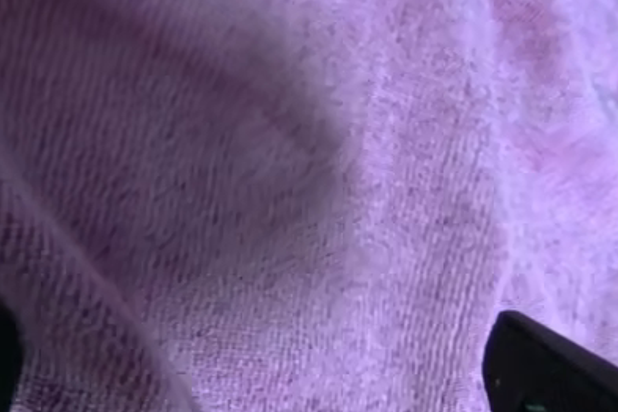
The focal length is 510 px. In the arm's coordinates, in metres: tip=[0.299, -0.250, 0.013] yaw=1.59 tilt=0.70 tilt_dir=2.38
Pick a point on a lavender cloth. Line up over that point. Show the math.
Lavender cloth: pixel (250, 107)
Where the gripper would land: (190, 306)
Offset right in the image ≈ 0.014 m
Offset up in the image ≈ 0.046 m
Image right, in the arm's axes = (cos(yaw), sin(yaw)) = (cos(1.59), sin(1.59)) = (-0.019, 1.000)
Image up, in the arm's axes = (-sin(yaw), cos(yaw)) = (-1.000, -0.019)
Move = offset right × image right + offset up × image up = 0.014 × (-0.019, 1.000) + 0.046 × (-1.000, -0.019) = (-0.046, 0.013) m
New position = tip + move = (0.299, -0.250) + (-0.046, 0.013) = (0.253, -0.237) m
Distance to move = √((-0.046)² + 0.013²) = 0.048 m
Already lined up (within 0.02 m)? 0.048 ≥ 0.02, so no
